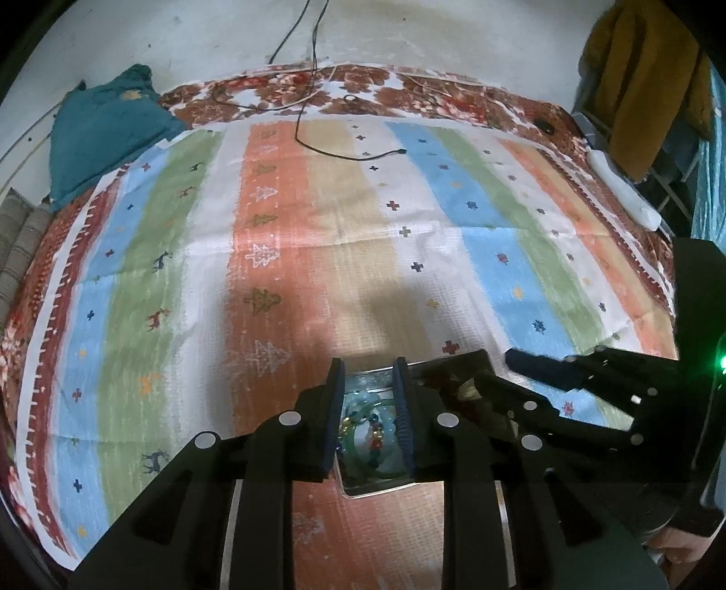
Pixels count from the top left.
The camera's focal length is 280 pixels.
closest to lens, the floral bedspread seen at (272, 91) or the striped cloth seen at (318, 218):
striped cloth
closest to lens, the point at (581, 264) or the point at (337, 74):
point at (581, 264)
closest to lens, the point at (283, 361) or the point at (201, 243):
point at (283, 361)
